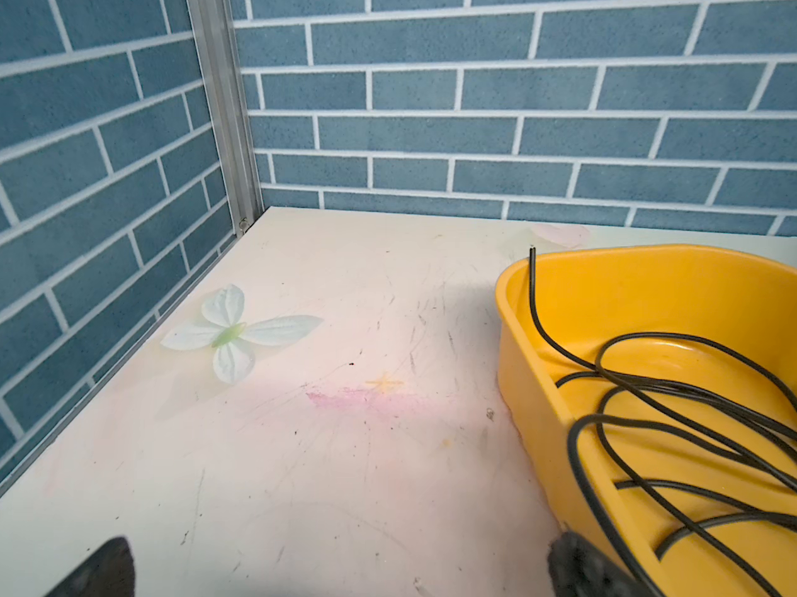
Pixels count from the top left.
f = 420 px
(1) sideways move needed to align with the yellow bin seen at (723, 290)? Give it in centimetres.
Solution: right 22.7 cm
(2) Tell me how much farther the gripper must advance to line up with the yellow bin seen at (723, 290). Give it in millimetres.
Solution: 161 mm
